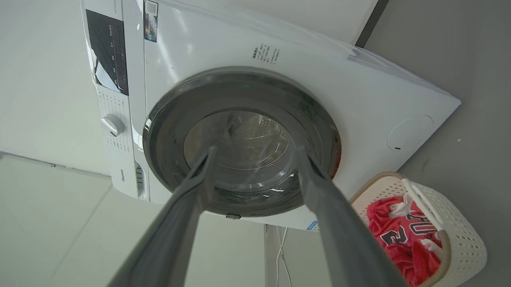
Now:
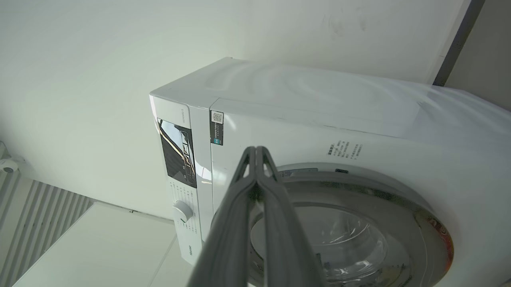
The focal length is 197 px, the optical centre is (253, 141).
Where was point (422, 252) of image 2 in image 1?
[320, 151]
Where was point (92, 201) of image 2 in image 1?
[3, 153]
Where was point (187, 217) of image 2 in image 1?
[118, 132]
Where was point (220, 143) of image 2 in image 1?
[154, 40]
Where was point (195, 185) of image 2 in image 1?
[126, 92]
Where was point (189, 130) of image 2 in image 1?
[121, 22]
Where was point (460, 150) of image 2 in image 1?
[350, 63]
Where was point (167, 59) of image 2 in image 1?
out of view
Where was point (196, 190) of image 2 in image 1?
[127, 97]
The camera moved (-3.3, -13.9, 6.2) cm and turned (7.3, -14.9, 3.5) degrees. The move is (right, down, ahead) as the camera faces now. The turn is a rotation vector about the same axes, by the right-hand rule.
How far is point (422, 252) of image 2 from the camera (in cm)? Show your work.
Match in image 1: (320, 151)
Lens distortion: too large to triangulate
Depth ≈ 34.8 cm
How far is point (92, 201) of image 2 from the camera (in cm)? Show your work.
Match in image 1: (3, 153)
Lens distortion: too large to triangulate
Depth ≈ 184.1 cm
